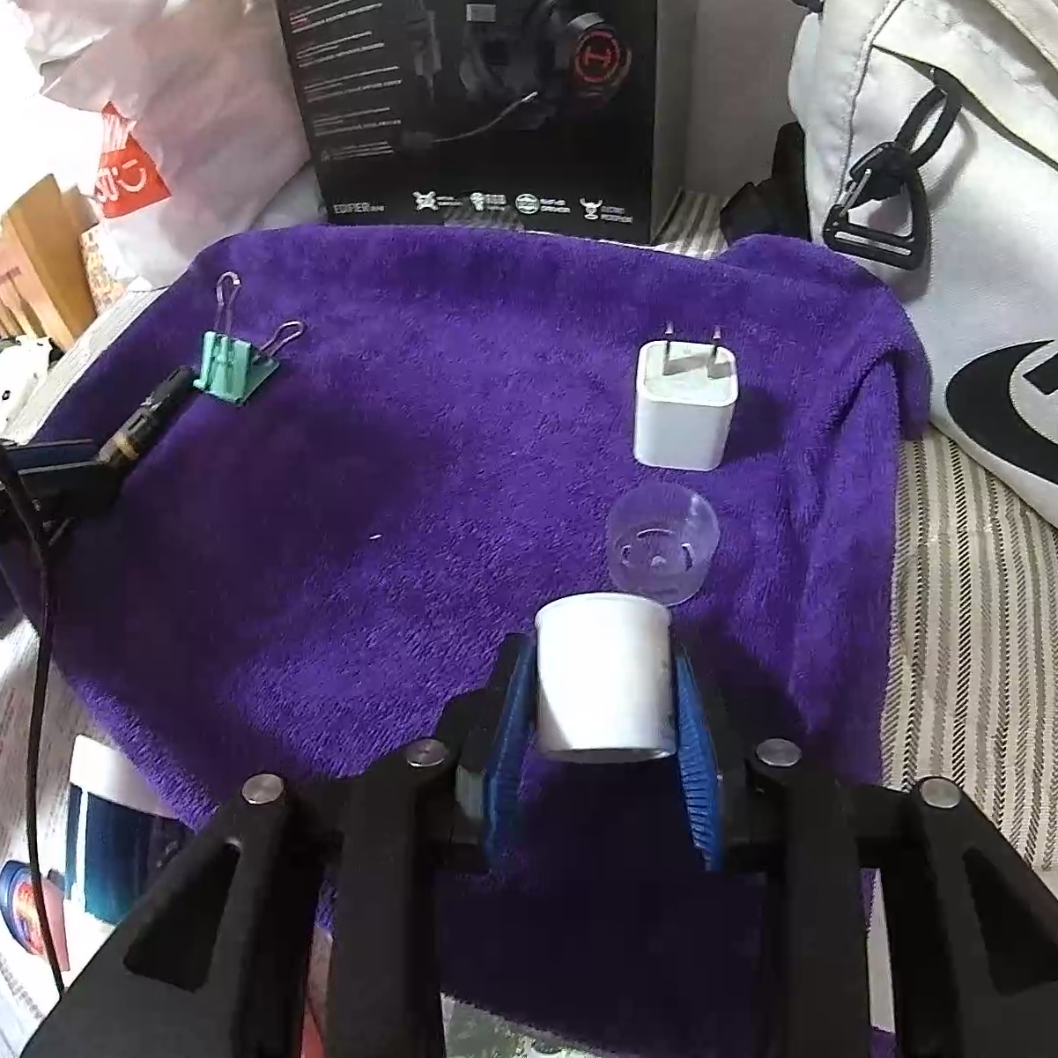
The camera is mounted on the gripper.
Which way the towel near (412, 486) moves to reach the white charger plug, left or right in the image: right.
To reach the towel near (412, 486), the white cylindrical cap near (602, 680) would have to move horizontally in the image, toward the left.
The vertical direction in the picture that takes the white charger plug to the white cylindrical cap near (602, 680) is down.
